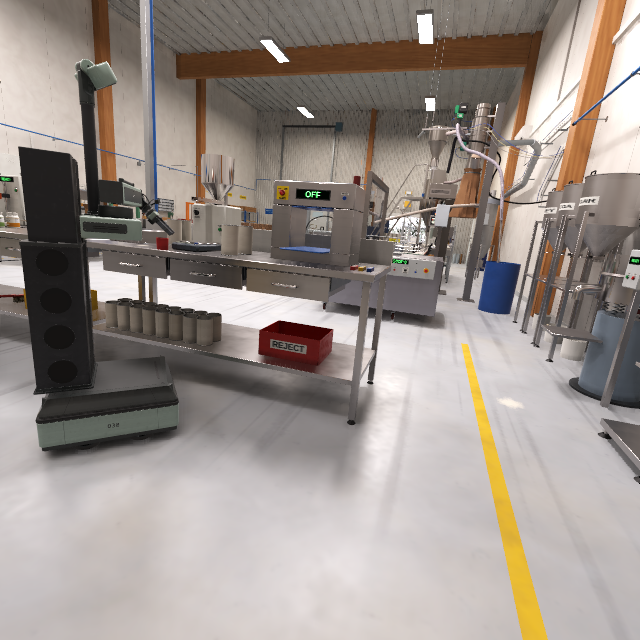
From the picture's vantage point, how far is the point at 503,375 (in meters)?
3.062

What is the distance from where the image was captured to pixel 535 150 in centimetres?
708.1

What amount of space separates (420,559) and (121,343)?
2.760m

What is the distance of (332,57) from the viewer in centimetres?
1140.1

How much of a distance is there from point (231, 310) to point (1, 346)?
86.23 inches

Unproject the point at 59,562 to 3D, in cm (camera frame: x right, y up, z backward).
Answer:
(-80.6, -75.0, -113.2)

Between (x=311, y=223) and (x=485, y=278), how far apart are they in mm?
14224

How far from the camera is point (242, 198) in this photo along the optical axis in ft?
61.045

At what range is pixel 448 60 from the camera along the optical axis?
1049.1cm

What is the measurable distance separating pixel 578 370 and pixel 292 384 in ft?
8.809

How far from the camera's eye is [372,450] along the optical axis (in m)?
1.852

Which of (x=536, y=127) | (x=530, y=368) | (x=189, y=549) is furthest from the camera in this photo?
(x=536, y=127)

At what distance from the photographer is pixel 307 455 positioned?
5.795 ft

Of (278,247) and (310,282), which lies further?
(278,247)

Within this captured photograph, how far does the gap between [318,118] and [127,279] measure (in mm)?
15359

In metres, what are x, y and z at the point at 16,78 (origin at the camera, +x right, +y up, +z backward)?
(-7.000, 5.570, -8.435)

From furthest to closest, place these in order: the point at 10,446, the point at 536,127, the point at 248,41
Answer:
the point at 248,41 → the point at 536,127 → the point at 10,446

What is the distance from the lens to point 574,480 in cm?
174.9

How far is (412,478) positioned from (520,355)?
257.2 cm

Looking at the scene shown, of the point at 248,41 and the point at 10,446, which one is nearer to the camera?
the point at 10,446

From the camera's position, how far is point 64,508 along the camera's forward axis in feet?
4.381

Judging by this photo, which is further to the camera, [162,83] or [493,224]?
[162,83]

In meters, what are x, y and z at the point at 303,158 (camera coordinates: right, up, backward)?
(-0.834, 8.162, -18.483)
